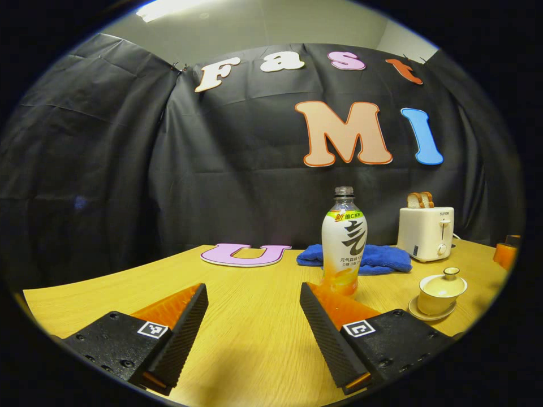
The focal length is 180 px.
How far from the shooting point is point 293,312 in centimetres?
24.9

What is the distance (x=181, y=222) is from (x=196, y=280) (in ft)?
1.694

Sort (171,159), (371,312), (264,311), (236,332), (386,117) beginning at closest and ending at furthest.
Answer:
(371,312)
(236,332)
(264,311)
(386,117)
(171,159)

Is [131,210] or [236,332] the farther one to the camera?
[131,210]

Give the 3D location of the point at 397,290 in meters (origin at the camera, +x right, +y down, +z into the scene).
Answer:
(0.265, 0.198, 0.264)

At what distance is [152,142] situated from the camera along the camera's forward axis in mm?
784

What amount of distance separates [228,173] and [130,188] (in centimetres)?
49.0

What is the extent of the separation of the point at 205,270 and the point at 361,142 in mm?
762

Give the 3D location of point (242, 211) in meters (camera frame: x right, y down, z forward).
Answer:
(-0.129, 0.038, 0.794)

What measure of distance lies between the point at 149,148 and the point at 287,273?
3.078 ft

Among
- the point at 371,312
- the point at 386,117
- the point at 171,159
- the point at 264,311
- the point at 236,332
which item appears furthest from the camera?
the point at 171,159

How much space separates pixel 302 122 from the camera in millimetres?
686

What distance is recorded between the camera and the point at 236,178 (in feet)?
2.617

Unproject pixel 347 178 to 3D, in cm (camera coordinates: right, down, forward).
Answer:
(30.3, -11.1, 67.1)

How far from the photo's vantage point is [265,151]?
752 mm

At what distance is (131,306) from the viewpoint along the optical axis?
7.88 inches

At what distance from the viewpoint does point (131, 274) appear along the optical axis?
34.5 cm

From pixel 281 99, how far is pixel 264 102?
0.086 meters

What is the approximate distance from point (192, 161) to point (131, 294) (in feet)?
2.490

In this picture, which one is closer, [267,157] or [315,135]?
[315,135]

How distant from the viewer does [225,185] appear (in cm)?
80.3

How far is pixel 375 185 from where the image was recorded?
64.5 centimetres

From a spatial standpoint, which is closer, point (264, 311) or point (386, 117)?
point (264, 311)
